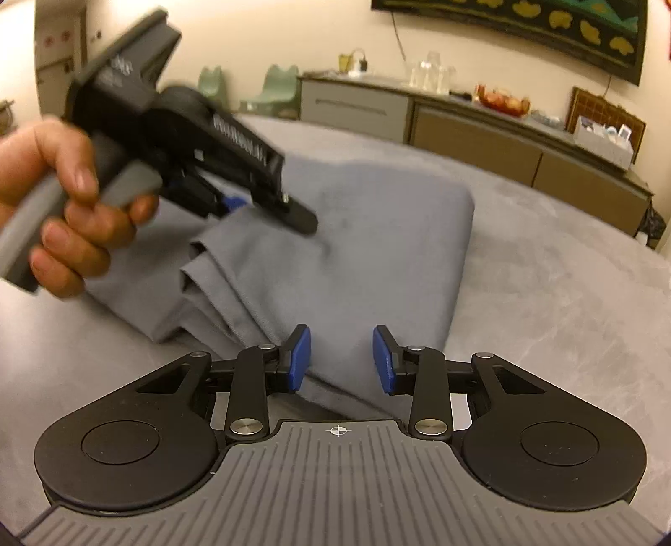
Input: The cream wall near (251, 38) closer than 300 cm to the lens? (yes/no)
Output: Yes
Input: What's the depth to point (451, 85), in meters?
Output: 1.216 m
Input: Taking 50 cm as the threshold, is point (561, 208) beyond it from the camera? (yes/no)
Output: No
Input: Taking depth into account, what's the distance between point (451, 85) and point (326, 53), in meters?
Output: 0.777 m
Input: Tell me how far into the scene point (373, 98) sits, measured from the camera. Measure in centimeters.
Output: 124.0 cm
